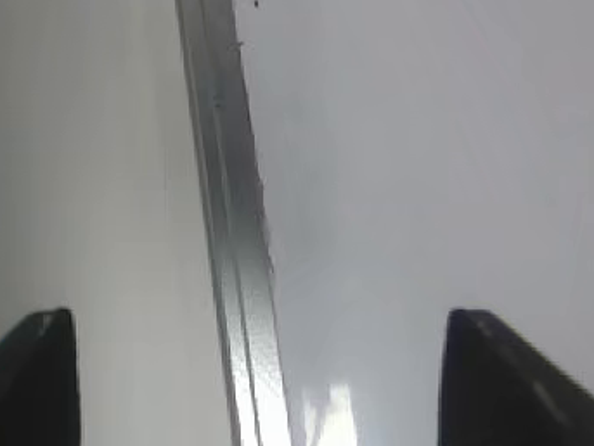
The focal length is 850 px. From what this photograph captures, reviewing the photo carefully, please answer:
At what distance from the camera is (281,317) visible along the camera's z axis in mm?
290

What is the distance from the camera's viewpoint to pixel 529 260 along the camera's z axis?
0.301 m

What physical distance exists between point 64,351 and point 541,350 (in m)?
0.223

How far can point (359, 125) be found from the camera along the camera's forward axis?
295 millimetres

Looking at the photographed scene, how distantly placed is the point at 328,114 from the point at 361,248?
0.047 metres

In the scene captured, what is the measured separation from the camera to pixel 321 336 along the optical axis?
292mm

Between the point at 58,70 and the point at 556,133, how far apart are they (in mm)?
174

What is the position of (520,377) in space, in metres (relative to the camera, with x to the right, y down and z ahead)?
(0.025, 0.017, 0.099)

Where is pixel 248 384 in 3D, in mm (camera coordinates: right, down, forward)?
(-16, 54, 289)

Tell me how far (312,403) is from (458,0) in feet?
0.485

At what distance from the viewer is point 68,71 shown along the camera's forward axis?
28.5 cm

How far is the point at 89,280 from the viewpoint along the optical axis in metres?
0.285

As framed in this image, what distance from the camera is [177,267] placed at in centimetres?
28.9

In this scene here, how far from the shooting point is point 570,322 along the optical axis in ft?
0.993

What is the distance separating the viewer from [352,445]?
292mm

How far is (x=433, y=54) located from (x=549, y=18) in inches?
1.71

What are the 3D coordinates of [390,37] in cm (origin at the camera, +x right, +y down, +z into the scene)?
(3.3, -6.5, 29.7)

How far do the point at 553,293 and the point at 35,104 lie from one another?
18.8 cm
